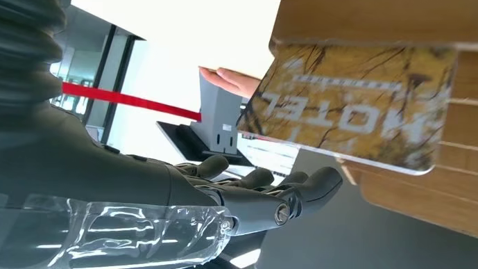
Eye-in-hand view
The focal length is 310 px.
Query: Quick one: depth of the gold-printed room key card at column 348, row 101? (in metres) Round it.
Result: 0.09m
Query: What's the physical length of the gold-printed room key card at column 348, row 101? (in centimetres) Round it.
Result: 6cm
